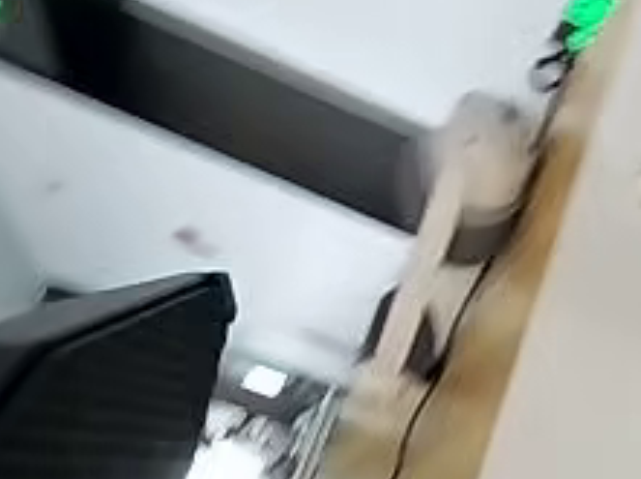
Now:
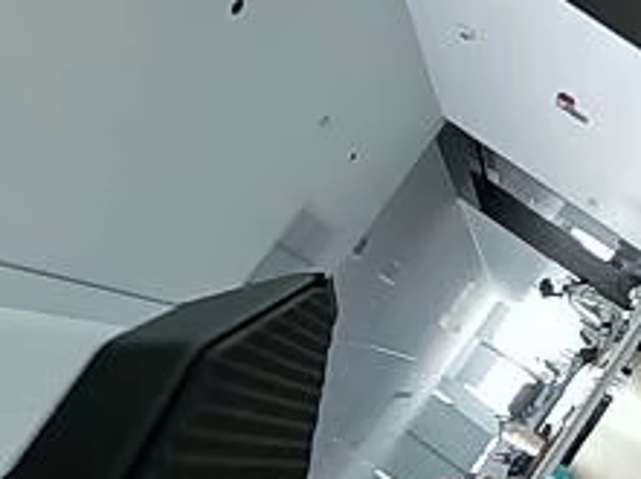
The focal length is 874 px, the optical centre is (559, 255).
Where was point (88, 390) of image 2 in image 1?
on the gripper
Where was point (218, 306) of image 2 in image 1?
on the gripper
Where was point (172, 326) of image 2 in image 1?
on the gripper
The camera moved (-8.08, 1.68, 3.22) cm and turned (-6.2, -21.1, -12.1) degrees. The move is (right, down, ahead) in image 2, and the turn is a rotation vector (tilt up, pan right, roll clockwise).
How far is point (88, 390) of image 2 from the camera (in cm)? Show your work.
Match in image 1: it moves with the camera, so can't triangulate
Estimated depth ≈ 7.1 cm
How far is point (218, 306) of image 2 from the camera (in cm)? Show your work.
Match in image 1: it moves with the camera, so can't triangulate
Estimated depth ≈ 8.7 cm
